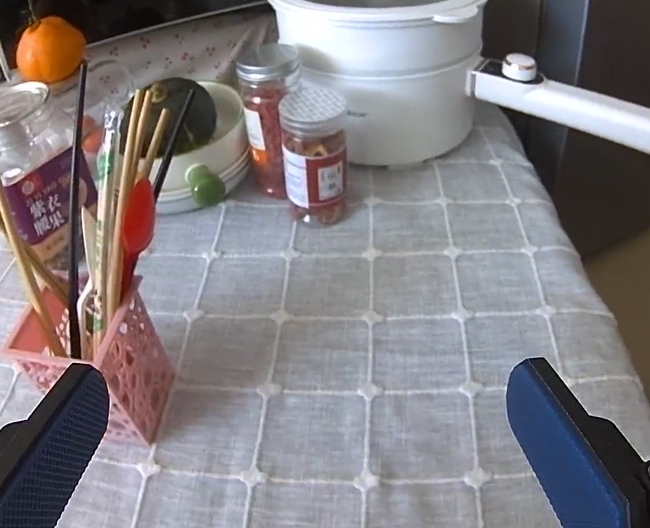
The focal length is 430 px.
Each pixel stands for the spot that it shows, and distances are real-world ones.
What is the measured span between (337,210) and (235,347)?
16.9 centimetres

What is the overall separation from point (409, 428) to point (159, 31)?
0.619 m

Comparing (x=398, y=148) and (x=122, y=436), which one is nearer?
(x=122, y=436)

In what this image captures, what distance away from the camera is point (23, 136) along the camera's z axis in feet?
1.243

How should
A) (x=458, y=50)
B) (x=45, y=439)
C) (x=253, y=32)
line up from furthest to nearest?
(x=253, y=32) > (x=458, y=50) > (x=45, y=439)

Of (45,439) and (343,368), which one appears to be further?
(343,368)

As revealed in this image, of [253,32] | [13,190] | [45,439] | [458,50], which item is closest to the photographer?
[45,439]

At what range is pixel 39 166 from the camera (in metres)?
0.398

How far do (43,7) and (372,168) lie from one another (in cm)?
46.7

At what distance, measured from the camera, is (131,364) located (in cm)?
31.5

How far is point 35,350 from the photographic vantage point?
0.999 ft

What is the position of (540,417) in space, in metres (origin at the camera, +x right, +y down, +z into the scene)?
(0.045, 0.033, 0.098)

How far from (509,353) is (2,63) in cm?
68.9

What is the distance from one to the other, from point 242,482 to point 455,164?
39.9 cm

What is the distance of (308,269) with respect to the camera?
1.512ft

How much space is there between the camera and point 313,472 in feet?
1.062

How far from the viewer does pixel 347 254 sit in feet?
1.546

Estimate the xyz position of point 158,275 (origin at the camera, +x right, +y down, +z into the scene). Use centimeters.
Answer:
(-15.3, 1.2, 46.0)

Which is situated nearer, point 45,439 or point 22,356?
point 45,439

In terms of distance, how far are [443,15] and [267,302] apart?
0.299m

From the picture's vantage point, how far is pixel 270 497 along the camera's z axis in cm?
31.1

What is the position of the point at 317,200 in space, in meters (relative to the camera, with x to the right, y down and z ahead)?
(-0.007, -0.059, 0.475)

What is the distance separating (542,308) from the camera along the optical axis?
0.406 meters
